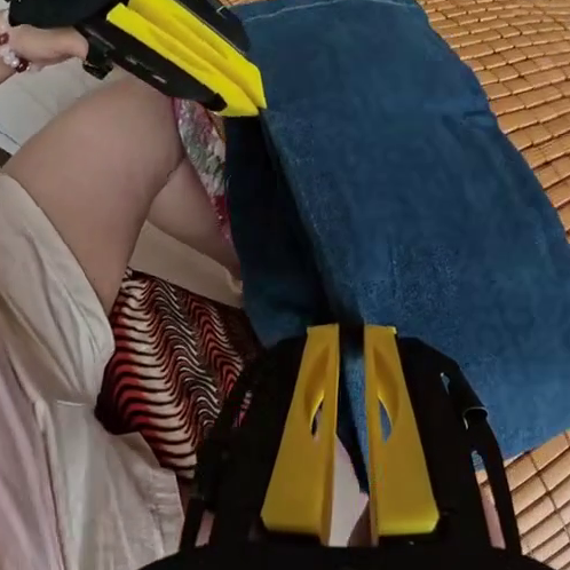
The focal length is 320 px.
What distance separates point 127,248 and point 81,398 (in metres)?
0.18

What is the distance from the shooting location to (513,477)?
0.613 ft

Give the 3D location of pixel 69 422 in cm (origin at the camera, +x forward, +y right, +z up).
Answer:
(20.4, -17.0, -9.6)

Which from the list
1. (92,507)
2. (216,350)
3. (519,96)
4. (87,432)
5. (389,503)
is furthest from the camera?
(216,350)

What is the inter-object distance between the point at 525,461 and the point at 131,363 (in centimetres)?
38.3

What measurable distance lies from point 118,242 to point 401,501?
1.198ft

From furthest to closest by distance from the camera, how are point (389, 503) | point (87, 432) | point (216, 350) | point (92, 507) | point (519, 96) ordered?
point (216, 350)
point (519, 96)
point (87, 432)
point (92, 507)
point (389, 503)

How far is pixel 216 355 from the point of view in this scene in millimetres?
440

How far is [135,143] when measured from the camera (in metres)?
0.36

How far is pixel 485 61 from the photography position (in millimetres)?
298

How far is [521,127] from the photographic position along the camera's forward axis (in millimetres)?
266

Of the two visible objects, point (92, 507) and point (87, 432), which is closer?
point (92, 507)

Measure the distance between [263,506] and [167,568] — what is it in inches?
0.94

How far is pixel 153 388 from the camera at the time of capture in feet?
0.99

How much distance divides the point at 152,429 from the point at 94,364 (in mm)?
85

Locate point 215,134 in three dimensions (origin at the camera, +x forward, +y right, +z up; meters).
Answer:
(0.353, -0.084, 0.172)

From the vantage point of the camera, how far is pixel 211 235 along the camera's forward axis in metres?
0.61

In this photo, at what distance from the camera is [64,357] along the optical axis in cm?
24.4

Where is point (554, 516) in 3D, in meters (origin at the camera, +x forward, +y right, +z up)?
(0.164, 0.230, -0.201)

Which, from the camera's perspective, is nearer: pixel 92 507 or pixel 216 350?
pixel 92 507

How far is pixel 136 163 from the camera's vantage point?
1.189 ft

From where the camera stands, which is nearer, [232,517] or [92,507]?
[232,517]

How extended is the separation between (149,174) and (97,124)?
3.72 inches
